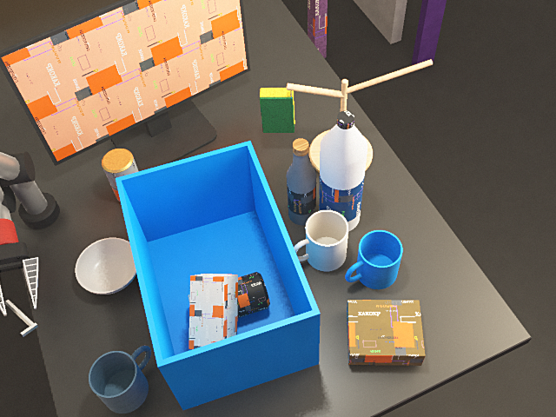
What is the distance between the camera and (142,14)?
1205 mm

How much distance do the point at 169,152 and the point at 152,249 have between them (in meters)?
0.26

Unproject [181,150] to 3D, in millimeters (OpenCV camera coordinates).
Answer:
(-227, -135, 1441)

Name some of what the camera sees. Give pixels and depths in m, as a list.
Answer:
- bottle (342,169): 1.125 m
- box (212,308): 1.059 m
- bowl (106,266): 1.280 m
- mug (377,254): 1.266 m

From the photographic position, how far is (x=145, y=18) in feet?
3.99

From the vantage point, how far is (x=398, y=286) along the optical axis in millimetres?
1227

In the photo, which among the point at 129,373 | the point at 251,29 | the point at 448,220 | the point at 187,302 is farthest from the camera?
the point at 448,220

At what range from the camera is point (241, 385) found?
43.37 inches

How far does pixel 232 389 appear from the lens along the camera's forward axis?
43.44 inches

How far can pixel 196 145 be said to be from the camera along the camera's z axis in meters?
1.45

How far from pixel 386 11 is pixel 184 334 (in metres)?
2.05

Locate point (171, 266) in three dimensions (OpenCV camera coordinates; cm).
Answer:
(-22.0, 12.0, 127.4)

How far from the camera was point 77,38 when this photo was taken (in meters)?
1.16

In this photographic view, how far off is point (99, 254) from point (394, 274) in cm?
60.7

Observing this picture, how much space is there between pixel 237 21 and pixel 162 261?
1.806 feet

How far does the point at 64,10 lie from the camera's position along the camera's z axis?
1.77 m

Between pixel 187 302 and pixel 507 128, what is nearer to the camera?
pixel 187 302

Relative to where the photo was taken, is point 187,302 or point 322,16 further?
point 322,16
